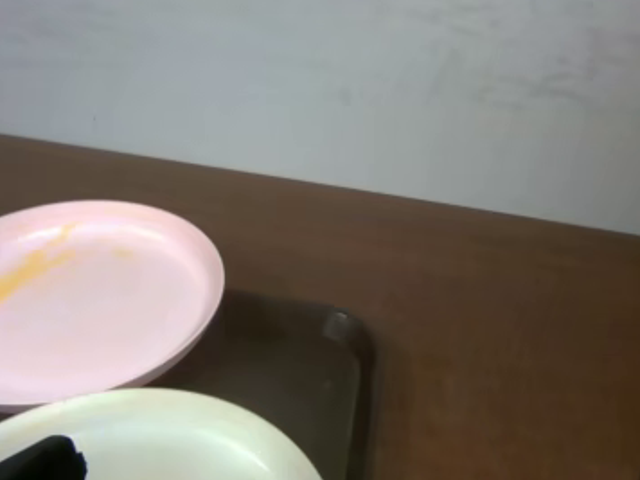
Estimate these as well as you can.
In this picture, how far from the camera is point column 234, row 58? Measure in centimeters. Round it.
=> 58 centimeters
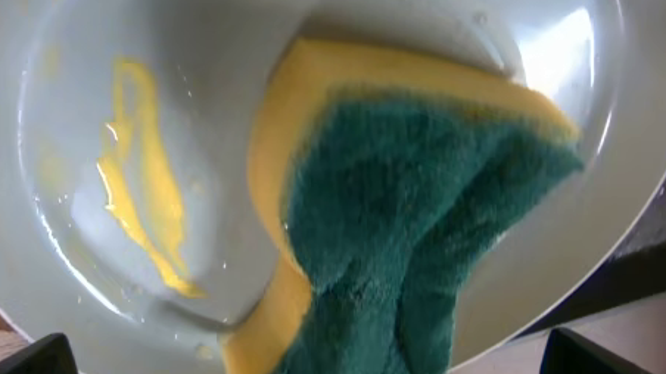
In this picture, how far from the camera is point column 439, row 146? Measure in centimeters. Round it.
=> 10 centimeters
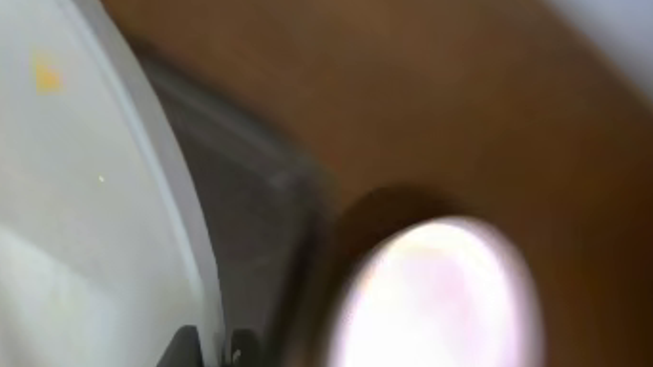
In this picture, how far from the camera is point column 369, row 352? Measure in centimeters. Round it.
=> 39 centimeters
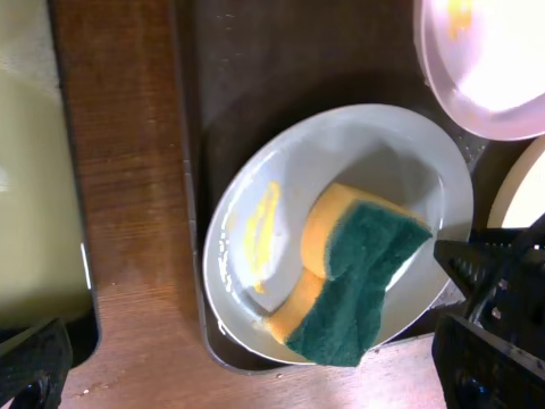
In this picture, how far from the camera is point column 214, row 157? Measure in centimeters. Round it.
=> 21 centimeters
